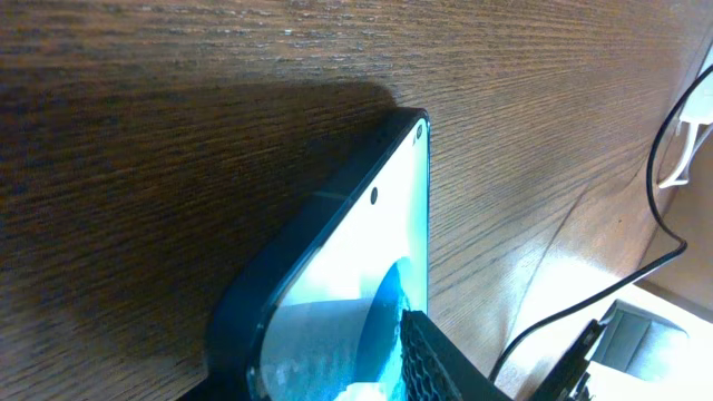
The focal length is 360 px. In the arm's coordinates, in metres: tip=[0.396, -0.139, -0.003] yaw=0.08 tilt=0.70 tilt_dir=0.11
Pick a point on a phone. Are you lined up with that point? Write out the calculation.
Phone: pixel (303, 341)
Spot straight below the gripper: (353, 329)
Gap right in the picture ≈ -0.019 m
Gap up in the picture ≈ 0.013 m (measured parallel to the ground, though from here the point appears below the landing spot)
Picture right, in the arm's axes = (cos(yaw), sin(yaw)) = (cos(0.08), sin(0.08)) = (0.997, 0.080)
Picture up, in the arm's axes = (-sin(yaw), cos(yaw)) = (-0.080, 0.997)
Move = gap right × picture right + gap up × picture up = -0.019 × (0.997, 0.080) + 0.013 × (-0.080, 0.997) = (-0.020, 0.011) m
Target = tip + move = (0.396, -0.139) + (-0.020, 0.011) = (0.376, -0.128) m
Distance to move = √((-0.020)² + 0.011²) = 0.023 m
Lined up (within 0.02 m)? 0.023 ≥ 0.02, so no
